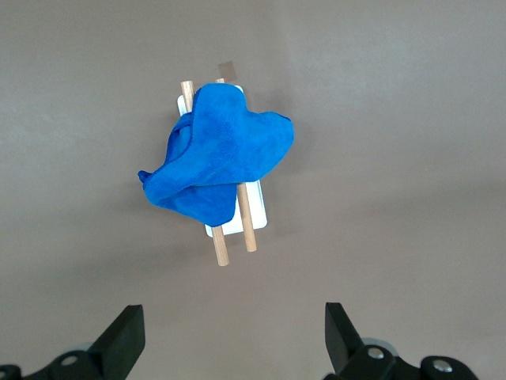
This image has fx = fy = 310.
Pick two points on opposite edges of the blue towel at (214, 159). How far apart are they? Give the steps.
True size ~ 15.5 cm
Edge pixels: (177, 211), (249, 111)
Size in pixels = sqrt((249 - 177)**2 + (211 - 111)**2) = 123 px
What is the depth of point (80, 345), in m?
0.56
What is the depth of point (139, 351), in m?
0.14
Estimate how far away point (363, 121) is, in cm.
51.8
